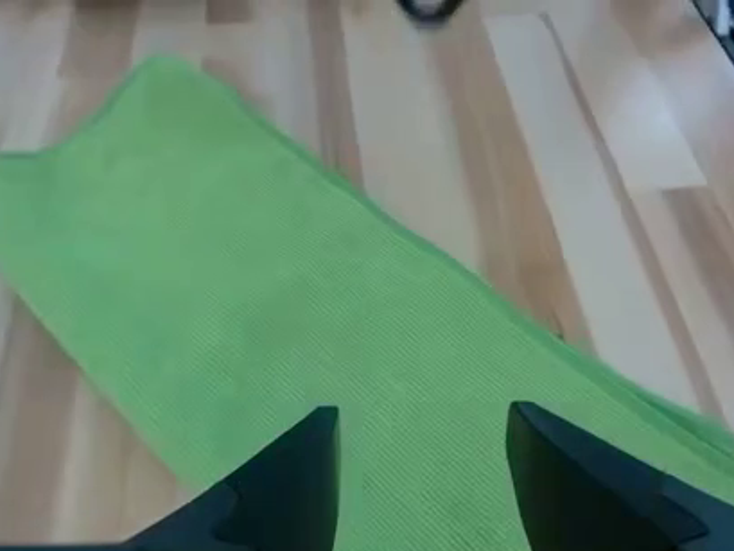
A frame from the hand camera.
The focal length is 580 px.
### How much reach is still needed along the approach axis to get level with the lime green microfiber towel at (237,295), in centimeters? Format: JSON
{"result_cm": 15.8}

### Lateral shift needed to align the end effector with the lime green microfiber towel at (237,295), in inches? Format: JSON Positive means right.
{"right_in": -2.8}

